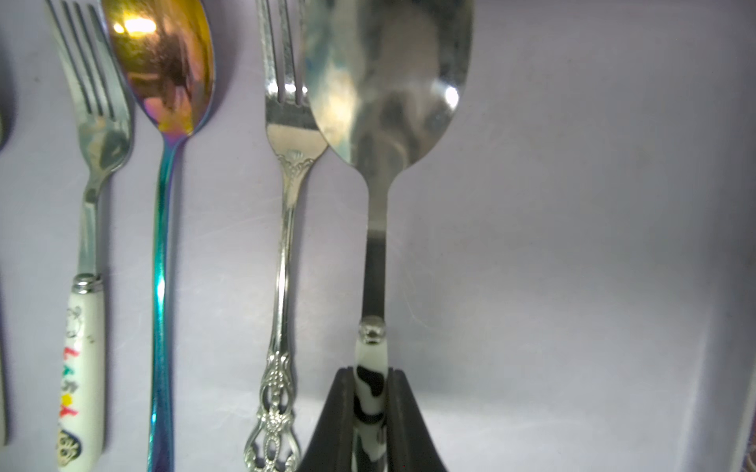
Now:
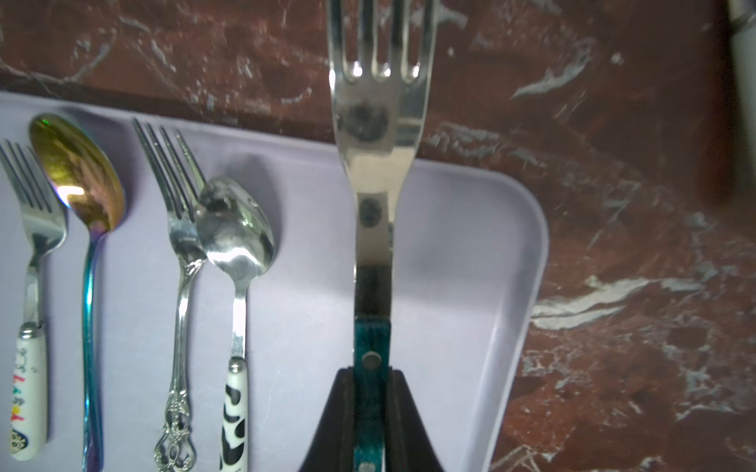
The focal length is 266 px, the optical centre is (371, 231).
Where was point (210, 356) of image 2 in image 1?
[326, 304]
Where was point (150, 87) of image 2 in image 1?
out of view
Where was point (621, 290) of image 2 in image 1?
out of view
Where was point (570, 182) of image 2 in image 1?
out of view
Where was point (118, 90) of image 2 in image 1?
out of view
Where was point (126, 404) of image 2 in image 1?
[206, 386]
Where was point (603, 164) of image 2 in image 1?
out of view
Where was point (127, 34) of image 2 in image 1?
out of view
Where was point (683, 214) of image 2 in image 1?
out of view
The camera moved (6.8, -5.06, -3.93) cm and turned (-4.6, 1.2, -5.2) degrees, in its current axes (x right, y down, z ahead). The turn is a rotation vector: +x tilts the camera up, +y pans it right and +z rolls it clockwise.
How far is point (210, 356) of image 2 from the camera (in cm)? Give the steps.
In image 1: (326, 304)
Lens distortion: small, but non-square pixels can throw off triangulation
Estimated depth ≈ 15.4 cm
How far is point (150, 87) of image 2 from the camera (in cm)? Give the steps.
In image 1: out of view, so can't triangulate
Estimated depth ≈ 13.0 cm
